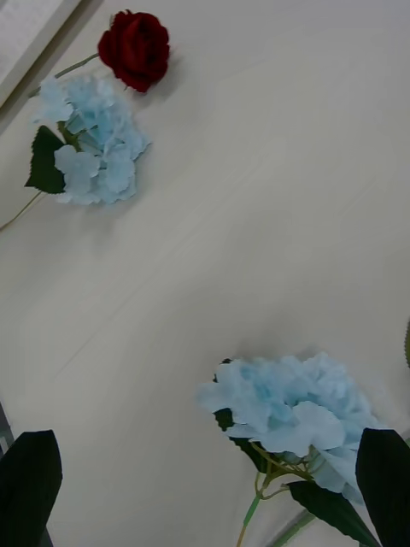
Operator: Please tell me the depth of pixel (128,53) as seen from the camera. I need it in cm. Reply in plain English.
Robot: Along the camera's viewing axis, pixel (128,53) is 42.2 centimetres out.
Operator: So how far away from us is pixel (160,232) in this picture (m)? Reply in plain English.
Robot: The distance between the lens and pixel (160,232) is 0.410 metres.
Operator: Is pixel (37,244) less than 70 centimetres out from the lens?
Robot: Yes
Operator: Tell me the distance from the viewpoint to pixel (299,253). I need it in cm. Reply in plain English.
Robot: Pixel (299,253) is at a depth of 33.0 centimetres.
